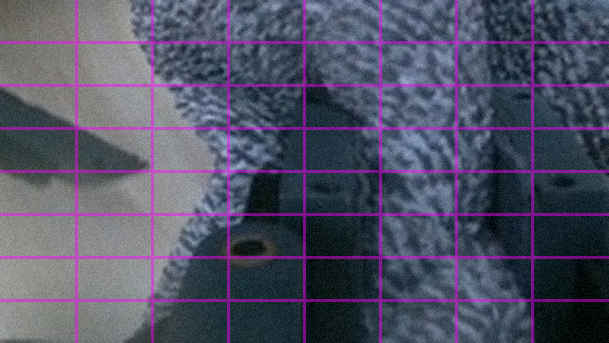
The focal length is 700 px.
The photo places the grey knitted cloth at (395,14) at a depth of 8.4 cm.
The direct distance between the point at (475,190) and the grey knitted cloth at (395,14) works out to 2.3 cm.
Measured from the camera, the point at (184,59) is 9.9 cm away.
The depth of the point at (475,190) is 8.3 cm.
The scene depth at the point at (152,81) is 21.0 cm.
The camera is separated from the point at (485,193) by 8.4 cm.
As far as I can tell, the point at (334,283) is 7.4 cm from the camera.
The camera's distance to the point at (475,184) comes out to 8.3 cm.
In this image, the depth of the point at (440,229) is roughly 8.1 cm.
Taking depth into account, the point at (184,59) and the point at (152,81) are 11.5 cm apart.
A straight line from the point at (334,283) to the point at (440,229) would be 1.5 cm long.
